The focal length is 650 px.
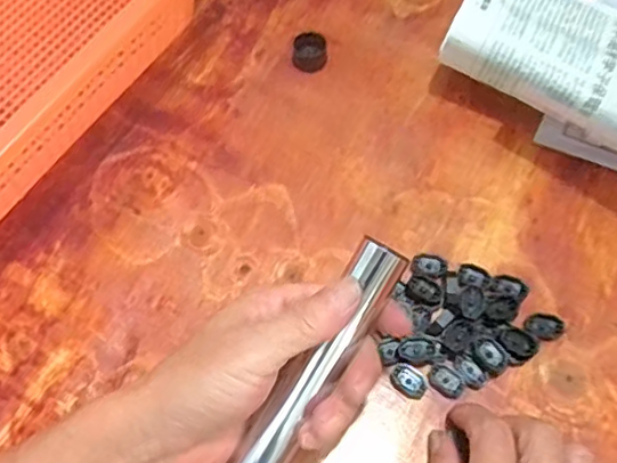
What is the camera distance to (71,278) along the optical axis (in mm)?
415

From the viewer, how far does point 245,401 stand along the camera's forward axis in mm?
306

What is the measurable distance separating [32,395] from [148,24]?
250mm

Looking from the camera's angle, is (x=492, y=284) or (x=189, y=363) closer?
(x=189, y=363)

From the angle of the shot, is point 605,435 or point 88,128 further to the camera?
point 88,128

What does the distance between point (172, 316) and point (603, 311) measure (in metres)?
0.265

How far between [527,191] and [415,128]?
0.286 ft

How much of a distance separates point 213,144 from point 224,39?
0.307 feet

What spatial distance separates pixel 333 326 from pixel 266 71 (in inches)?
9.59

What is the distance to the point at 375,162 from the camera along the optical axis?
450mm

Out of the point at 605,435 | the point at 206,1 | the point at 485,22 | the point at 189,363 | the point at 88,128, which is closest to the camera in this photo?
the point at 189,363

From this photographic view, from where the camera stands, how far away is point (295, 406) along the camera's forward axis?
1.086 ft

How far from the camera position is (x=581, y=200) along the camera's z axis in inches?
17.15

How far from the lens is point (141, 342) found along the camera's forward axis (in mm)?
396

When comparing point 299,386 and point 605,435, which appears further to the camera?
point 605,435

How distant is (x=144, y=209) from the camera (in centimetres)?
43.7

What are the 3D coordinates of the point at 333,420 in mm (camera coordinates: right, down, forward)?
(12, 93, 320)

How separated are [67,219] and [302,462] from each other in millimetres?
221

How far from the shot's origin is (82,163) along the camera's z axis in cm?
45.1

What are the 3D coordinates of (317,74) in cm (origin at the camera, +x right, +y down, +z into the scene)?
(0.7, -11.6, 48.1)

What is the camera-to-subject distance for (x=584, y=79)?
41.3 cm

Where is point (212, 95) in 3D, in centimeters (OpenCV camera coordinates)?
(-7.0, -10.0, 47.6)

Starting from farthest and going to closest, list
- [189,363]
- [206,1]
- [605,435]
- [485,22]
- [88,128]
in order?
[206,1] > [88,128] > [485,22] > [605,435] > [189,363]
